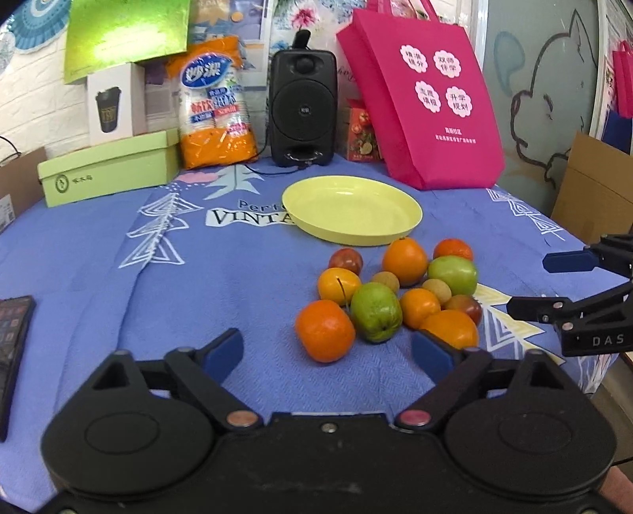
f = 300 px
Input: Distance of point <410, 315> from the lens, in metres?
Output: It's roughly 0.209 metres from the lens.
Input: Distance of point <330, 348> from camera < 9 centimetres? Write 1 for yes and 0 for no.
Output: 0
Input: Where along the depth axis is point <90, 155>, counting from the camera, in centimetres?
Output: Its depth is about 35.9 centimetres.
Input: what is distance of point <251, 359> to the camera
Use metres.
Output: 0.185 metres or so.
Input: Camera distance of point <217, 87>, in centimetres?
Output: Close to 46.1 centimetres.
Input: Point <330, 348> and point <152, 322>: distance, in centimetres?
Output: It's about 14.0 centimetres.
